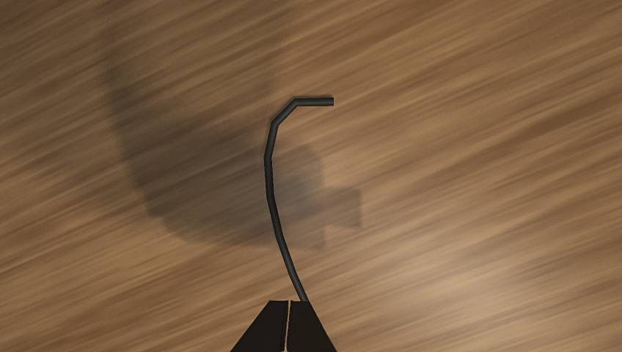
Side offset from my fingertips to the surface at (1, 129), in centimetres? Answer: left by 18
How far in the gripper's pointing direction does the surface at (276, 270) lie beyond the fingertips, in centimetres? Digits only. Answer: 5
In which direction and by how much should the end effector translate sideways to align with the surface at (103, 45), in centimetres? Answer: left by 11
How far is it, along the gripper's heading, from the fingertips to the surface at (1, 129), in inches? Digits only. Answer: 3
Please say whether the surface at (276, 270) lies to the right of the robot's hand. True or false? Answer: false
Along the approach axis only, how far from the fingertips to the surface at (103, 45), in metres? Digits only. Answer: 0.09
